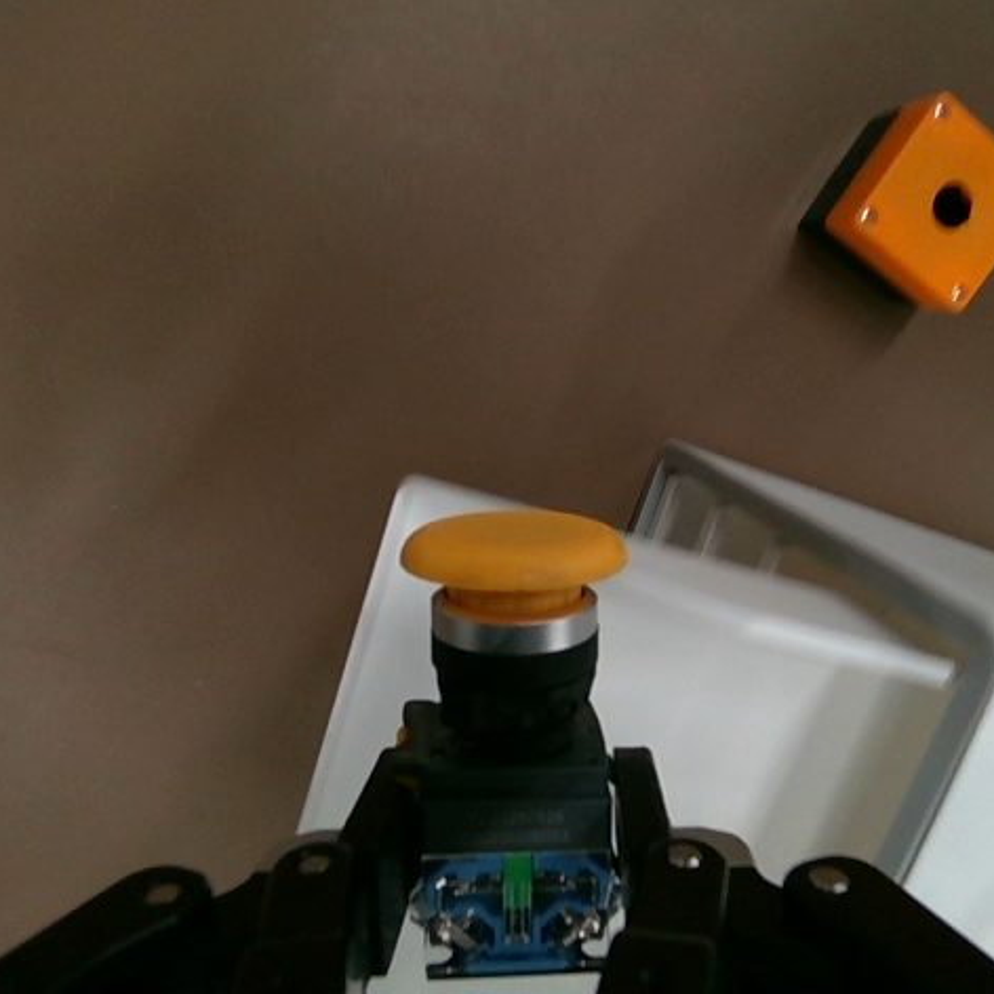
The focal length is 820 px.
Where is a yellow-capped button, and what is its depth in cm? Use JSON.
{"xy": [510, 561], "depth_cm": 12.4}
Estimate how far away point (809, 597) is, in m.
0.269
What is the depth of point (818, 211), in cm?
43.3
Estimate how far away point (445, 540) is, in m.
0.130
